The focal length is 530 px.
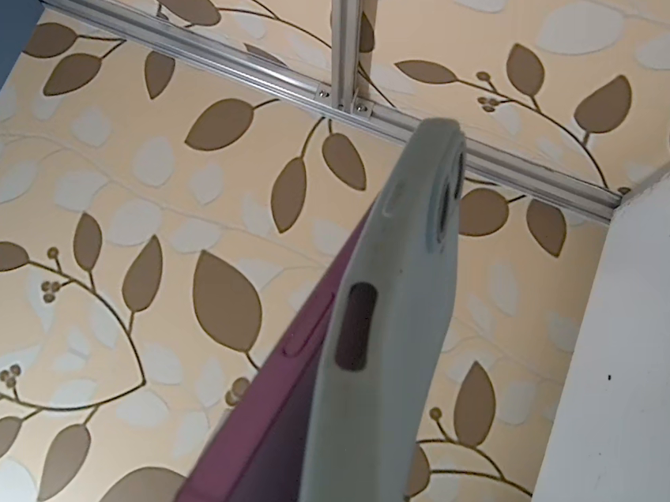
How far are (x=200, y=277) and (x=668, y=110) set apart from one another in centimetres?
62.6

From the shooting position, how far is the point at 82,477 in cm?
71.8

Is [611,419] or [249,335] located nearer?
[611,419]

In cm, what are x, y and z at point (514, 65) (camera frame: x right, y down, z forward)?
(20.8, -20.0, 64.5)

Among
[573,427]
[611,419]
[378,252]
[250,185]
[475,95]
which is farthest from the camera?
[250,185]

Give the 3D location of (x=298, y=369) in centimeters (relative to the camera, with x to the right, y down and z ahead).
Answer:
(-0.6, 1.8, 8.5)

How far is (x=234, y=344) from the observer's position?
2.522 feet

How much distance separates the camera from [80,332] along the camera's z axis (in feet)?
2.529

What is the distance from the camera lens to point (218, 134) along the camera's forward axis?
856 mm

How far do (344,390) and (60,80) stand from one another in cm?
95.7

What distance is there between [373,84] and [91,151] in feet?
1.477

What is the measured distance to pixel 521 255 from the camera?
2.653 feet

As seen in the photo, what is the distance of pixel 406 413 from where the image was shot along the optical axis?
12.7 cm

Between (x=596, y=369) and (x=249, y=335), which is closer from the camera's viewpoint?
(x=596, y=369)

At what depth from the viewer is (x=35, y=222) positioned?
81.4cm

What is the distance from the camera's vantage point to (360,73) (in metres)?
0.782

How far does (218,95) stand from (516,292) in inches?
21.52
